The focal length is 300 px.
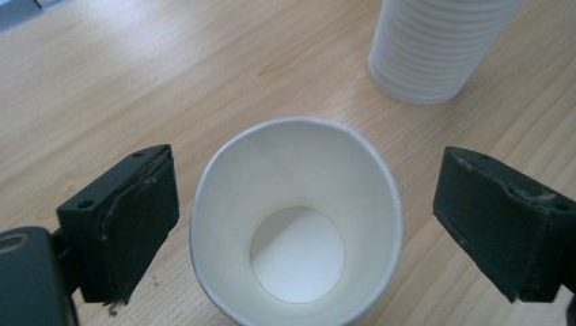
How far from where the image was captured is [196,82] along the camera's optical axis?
0.769 feet

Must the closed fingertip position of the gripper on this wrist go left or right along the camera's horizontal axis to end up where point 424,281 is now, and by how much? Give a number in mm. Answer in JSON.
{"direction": "right", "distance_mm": 64}

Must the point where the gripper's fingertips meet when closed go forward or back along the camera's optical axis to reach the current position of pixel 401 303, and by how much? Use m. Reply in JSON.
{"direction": "forward", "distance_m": 0.043}

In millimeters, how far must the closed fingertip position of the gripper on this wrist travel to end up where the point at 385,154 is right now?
100

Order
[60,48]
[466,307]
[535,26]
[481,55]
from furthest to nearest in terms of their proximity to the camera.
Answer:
[60,48] → [535,26] → [481,55] → [466,307]

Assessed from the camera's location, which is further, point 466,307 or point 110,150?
point 110,150

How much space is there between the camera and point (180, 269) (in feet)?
0.56

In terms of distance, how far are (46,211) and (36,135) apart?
0.07 metres

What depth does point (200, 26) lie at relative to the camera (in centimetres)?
26.5

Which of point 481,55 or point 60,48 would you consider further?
point 60,48

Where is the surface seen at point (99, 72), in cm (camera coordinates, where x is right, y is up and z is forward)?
(-15.9, 7.6, 24.7)

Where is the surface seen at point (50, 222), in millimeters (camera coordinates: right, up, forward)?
(-152, -38, 187)

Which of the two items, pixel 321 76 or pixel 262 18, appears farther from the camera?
pixel 262 18

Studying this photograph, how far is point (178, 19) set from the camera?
271 millimetres

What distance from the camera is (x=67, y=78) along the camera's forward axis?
9.69 inches

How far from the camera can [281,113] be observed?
0.707 feet

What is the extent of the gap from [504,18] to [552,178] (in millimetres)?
102

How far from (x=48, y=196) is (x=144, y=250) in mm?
172

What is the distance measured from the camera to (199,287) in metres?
0.16

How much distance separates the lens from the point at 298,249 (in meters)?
0.17

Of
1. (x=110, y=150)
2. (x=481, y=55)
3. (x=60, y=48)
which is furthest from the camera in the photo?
(x=60, y=48)

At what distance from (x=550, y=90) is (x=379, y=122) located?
12.8cm

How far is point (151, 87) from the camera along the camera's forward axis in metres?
0.23

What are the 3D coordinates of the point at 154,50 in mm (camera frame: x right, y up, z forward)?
(-116, 97, 255)

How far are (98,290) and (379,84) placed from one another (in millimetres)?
208

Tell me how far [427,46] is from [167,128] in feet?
0.59

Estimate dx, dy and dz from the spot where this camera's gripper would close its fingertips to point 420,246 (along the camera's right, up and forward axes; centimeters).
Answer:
(6.5, -4.5, 5.5)
